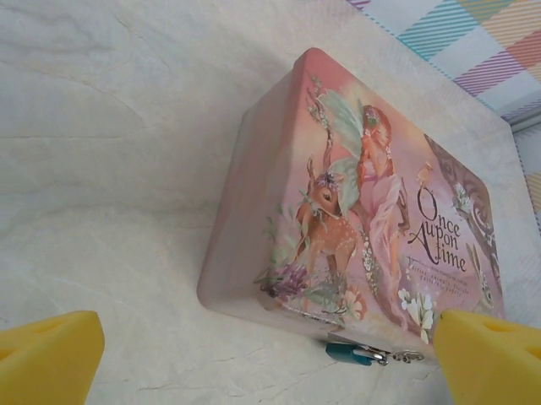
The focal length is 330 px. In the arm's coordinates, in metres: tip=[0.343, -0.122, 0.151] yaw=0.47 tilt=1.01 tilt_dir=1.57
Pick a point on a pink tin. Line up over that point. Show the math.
Pink tin: at (353, 229)
Where the gripper would land: (134, 336)
Offset right in the picture ≈ 0.093 m
Offset up in the picture ≈ 0.057 m
Picture right, in the arm's axes = (cos(yaw), sin(yaw)) = (cos(0.47), sin(0.47)) = (0.892, 0.453)
Picture up, in the arm's axes = (-sin(yaw), cos(yaw)) = (-0.453, 0.892)
Move = offset right × picture right + offset up × picture up = 0.093 × (0.892, 0.453) + 0.057 × (-0.453, 0.892) = (0.057, 0.093) m
Goal = tip + move = (0.343, -0.122) + (0.057, 0.093) = (0.400, -0.029) m
Distance to move = √(0.057² + 0.093²) = 0.109 m
Already lined up (within 0.02 m)? 0.109 ≥ 0.02, so no
